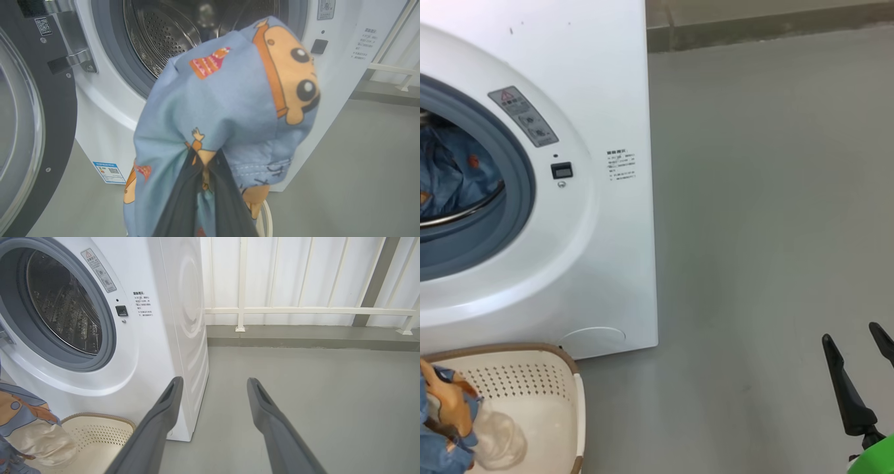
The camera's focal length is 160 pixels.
Estimate the real-world distance between the surface at (106, 123) and the washing machine door @ (49, 131). In cm, please. Digits only. Answer: 11.6
The washing machine door @ (49, 131) is how far from the camera? In cm, please. Digits only. Answer: 21.7
From where this photo was taken, how far away is the surface at (382, 146)? In cm, please. Digits only. Answer: 70.2
Work out how much farther the surface at (106, 187) lies from the camera than the surface at (67, 38) does. In cm, please. Digits only. Answer: 25.4
